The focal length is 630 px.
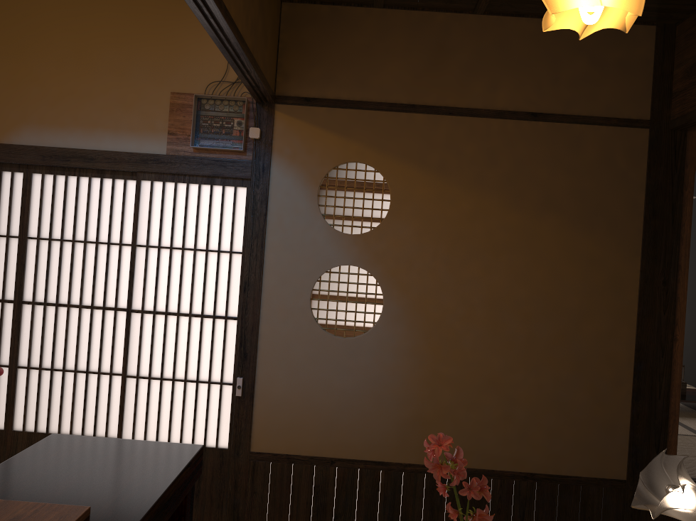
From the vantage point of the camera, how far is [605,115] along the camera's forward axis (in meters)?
3.57

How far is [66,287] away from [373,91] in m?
3.58

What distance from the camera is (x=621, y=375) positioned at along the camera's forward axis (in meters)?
3.58

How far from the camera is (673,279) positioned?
11.7 ft

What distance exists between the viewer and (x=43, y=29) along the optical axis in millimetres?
3638

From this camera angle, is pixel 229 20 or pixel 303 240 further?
pixel 303 240

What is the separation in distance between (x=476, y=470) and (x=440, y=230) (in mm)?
1383

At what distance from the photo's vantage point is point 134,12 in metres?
3.62

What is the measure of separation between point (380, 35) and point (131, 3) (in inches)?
57.2

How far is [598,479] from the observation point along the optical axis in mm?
3583

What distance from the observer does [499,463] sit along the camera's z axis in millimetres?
3602

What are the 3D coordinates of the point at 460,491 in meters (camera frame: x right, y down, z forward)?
(0.29, 0.59, 1.62)

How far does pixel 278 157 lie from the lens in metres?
3.61

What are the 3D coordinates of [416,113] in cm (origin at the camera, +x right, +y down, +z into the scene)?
(39, -84, 359)

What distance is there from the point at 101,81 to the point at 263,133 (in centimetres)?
99

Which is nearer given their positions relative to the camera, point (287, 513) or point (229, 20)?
point (229, 20)

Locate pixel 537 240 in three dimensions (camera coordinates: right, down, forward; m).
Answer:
(1.08, -0.11, 3.58)

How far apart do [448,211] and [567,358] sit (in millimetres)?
1073

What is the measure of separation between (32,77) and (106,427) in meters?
2.08

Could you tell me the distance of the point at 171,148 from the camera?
362 centimetres
